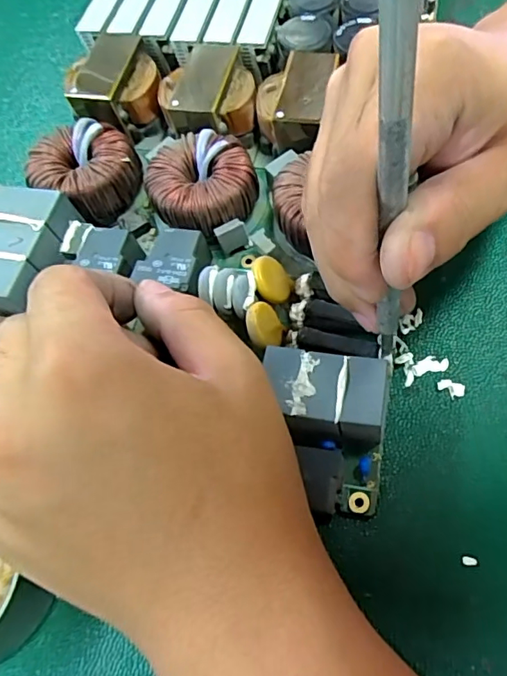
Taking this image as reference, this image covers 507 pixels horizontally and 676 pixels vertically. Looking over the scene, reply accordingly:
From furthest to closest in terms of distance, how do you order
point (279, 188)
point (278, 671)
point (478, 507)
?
point (279, 188)
point (478, 507)
point (278, 671)

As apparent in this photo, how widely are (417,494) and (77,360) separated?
5.23 inches

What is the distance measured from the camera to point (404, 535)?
18.9 cm

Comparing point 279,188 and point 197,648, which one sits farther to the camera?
point 279,188

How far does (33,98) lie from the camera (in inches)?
13.46

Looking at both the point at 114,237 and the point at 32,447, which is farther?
the point at 114,237

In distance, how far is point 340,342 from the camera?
0.208 metres

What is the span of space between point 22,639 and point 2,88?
1.021 feet

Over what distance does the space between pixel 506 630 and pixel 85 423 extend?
0.153 m

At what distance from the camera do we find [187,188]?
0.245 m

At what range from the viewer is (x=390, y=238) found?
13.2 centimetres

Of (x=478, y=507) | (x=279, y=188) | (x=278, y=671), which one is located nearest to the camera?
(x=278, y=671)

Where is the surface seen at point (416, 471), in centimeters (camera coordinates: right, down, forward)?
(6.6, 5.4, 19.8)

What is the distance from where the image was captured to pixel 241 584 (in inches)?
5.27

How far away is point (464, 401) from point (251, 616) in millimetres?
123

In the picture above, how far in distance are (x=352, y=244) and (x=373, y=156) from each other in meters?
0.024

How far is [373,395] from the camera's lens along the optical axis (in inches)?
7.28

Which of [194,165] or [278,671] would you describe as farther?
[194,165]

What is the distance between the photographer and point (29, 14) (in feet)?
1.262

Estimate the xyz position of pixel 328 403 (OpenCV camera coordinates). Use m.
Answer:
(0.029, 0.024, 0.186)

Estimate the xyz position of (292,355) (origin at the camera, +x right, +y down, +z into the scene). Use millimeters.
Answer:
(17, 7, 199)

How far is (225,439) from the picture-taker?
14.6cm

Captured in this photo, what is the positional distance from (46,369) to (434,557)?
0.477 ft
